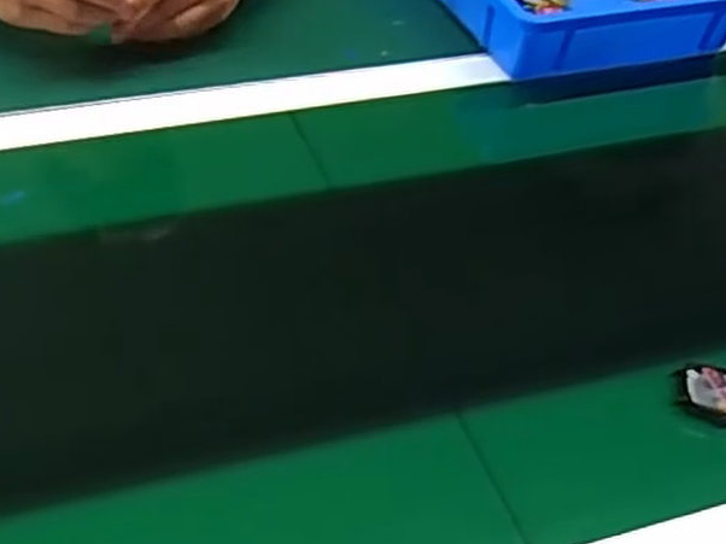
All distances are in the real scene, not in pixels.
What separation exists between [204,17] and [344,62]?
0.133m

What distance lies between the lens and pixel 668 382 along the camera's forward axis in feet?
1.759

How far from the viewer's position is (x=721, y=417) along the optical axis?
1.709 feet

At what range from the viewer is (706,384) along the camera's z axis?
52.8 cm

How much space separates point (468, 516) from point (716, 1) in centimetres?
53.8

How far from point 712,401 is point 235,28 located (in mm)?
542

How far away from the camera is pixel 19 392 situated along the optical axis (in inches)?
36.10

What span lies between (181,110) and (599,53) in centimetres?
35.4

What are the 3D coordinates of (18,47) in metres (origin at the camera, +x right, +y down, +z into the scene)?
(-0.322, -0.210, 0.788)

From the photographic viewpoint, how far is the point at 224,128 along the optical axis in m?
0.678

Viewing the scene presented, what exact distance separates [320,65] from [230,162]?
0.518 ft

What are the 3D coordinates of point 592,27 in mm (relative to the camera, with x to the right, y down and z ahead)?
(184, -199, 740)

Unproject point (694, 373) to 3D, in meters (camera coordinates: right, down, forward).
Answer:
(0.195, 0.061, 0.537)

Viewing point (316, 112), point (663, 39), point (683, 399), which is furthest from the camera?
point (663, 39)

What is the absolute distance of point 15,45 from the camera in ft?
2.579

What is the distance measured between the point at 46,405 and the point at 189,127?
0.430 meters

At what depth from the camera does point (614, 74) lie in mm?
780

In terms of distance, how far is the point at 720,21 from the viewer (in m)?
0.789

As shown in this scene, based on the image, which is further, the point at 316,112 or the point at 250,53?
the point at 250,53

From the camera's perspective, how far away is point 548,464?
19.52 inches

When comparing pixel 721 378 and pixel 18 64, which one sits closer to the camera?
pixel 721 378

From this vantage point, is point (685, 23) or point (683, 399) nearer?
point (683, 399)

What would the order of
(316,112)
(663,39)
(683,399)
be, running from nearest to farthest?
1. (683,399)
2. (316,112)
3. (663,39)
